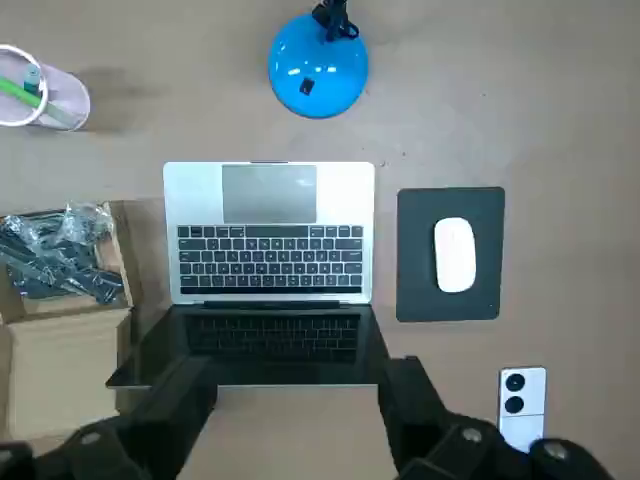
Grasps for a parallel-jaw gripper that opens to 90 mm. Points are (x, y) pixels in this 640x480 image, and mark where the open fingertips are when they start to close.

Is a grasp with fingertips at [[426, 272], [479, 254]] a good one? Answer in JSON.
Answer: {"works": true}

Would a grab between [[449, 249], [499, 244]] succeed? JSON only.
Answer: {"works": false, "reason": "finger_hits_object"}

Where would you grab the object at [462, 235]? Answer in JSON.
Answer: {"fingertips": [[427, 257], [477, 250]]}

